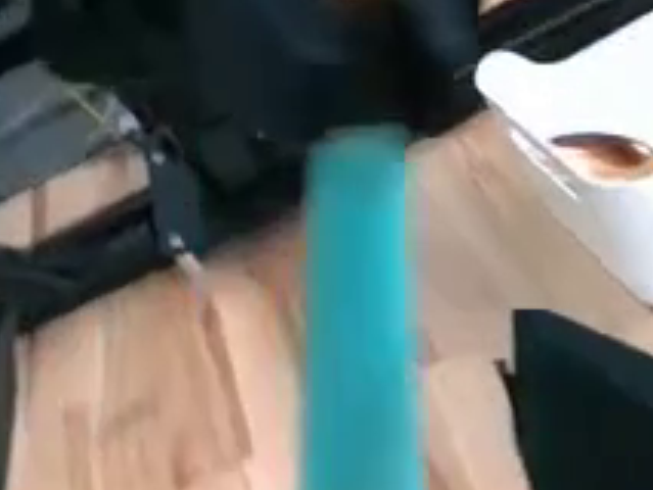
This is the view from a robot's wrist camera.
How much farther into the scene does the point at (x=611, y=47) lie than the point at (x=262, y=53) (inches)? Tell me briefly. The point at (x=611, y=47) is 15.9 in farther back.
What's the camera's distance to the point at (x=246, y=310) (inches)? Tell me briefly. Somewhere near 22.4 in.
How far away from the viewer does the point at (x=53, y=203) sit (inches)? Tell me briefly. It's about 29.2 in away.
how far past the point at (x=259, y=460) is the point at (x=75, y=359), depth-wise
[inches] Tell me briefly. Depth difference is 4.5 in.
